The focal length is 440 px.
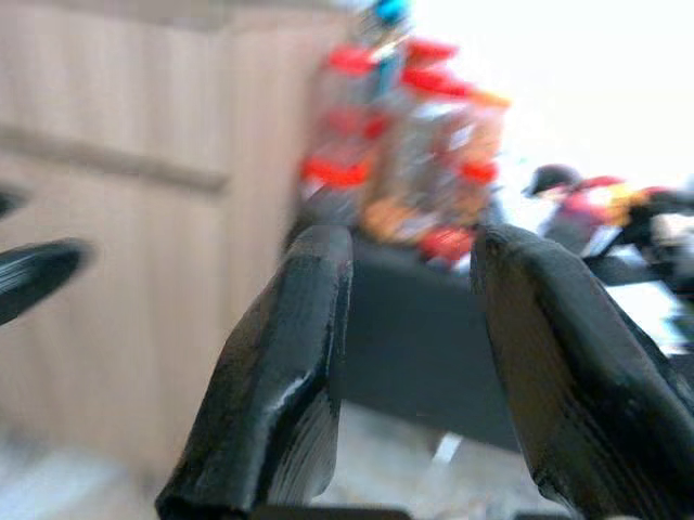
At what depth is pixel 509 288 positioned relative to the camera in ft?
0.256

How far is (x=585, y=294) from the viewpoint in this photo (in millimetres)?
65

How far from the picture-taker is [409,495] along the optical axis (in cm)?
71.1

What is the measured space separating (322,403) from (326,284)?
0.018 metres

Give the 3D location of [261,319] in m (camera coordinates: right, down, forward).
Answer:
(-0.012, 0.009, 0.063)

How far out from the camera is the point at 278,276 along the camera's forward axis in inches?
2.81

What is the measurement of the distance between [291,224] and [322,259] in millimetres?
505

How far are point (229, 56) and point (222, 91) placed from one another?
24 millimetres

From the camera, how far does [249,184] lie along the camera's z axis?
0.412 m

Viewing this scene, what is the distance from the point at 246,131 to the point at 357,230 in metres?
0.284

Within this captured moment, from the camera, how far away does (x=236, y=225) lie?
1.325ft

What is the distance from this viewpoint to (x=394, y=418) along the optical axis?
0.796m

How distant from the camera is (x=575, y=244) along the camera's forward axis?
58.3 centimetres

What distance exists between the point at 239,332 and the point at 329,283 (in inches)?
0.61

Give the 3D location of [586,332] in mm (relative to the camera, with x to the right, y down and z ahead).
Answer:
(33, 10, 60)

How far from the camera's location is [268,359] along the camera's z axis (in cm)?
5.8

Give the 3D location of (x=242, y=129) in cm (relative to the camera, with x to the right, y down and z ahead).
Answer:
(-8.6, -10.6, 36.4)
